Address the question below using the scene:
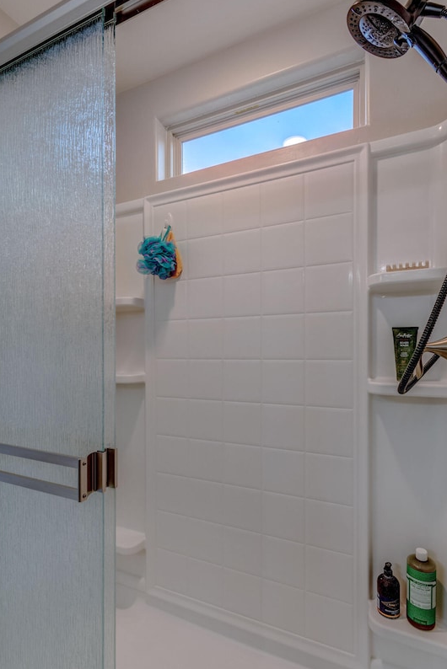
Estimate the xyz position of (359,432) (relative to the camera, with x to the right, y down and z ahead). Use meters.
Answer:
(0.41, 0.30, 1.12)

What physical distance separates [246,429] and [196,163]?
3.53 ft

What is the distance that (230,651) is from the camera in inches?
48.9

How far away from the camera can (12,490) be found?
800 millimetres

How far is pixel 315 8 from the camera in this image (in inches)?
48.6

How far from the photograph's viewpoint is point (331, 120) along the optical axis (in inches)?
51.6

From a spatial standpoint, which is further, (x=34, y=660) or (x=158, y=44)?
(x=158, y=44)

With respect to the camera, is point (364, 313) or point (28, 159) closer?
point (28, 159)

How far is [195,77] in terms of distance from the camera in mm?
1477

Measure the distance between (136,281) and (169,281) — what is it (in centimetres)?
18

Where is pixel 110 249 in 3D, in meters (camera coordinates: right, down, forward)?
(-0.21, -0.16, 0.72)

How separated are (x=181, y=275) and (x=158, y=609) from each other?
1.29m

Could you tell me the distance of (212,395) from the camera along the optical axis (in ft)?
4.52

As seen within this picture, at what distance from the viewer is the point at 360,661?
3.53 ft

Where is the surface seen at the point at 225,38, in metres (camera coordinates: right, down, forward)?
(0.01, -1.03, 1.36)

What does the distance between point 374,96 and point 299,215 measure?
15.8 inches

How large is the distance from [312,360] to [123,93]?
138 cm

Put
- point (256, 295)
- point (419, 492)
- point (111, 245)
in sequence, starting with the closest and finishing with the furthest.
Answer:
1. point (111, 245)
2. point (419, 492)
3. point (256, 295)

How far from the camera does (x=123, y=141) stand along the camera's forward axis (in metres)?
1.65

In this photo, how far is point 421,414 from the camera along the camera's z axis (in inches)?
42.1

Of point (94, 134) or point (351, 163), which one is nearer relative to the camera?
point (94, 134)

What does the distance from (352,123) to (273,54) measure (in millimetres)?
364

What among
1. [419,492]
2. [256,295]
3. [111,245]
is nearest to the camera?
[111,245]
